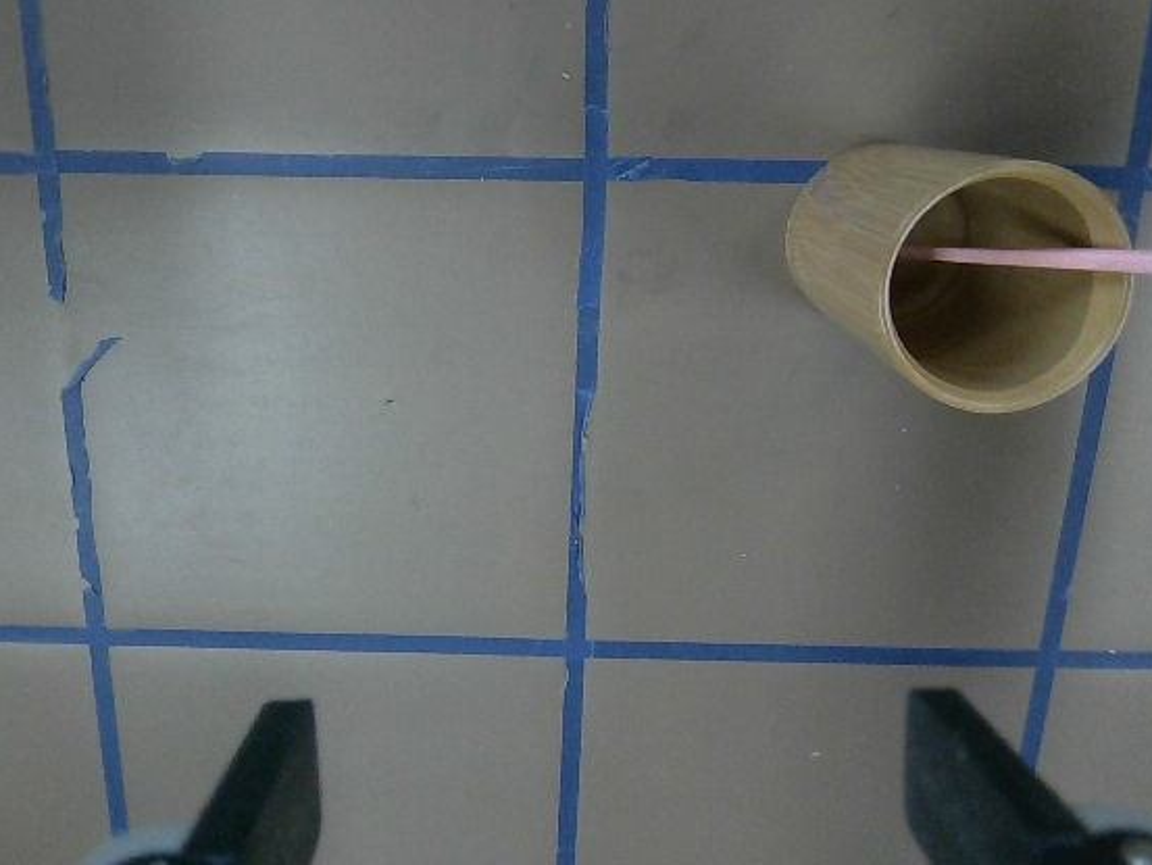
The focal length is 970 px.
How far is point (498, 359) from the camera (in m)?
0.453
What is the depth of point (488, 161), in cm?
42.9
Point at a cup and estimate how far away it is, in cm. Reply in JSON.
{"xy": [984, 338], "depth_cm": 36.9}
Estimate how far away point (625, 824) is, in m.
0.520
